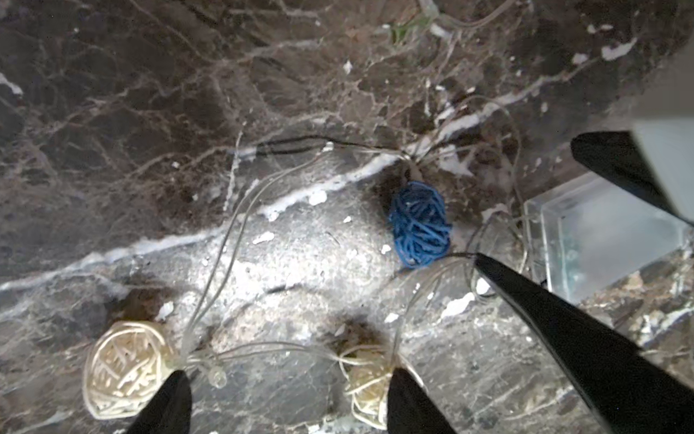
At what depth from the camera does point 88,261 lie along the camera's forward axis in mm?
127

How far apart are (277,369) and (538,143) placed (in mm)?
161

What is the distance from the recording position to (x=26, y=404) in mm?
132

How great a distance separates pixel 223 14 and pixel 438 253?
0.387 ft

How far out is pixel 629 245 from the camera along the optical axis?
235 millimetres

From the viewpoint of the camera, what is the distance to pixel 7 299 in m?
0.119

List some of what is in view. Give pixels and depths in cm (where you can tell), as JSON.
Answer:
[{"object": "marble table", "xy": [56, 90], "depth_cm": 10.8}, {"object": "string light", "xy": [123, 368]}]

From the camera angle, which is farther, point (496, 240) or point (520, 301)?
point (496, 240)

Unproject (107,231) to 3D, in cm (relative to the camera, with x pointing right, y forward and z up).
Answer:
(-9.1, 12.7, -0.5)

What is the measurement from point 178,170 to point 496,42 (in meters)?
0.147

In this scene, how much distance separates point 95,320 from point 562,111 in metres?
0.228

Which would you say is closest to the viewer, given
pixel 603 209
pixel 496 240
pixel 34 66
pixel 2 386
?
pixel 34 66

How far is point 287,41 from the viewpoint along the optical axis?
0.134m

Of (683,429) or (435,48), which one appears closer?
(683,429)

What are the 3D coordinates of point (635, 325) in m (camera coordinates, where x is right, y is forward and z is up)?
(0.168, 0.257, -0.058)

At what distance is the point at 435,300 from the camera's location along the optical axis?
195 millimetres

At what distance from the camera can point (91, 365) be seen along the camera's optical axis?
0.118m

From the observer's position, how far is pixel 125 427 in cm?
15.0
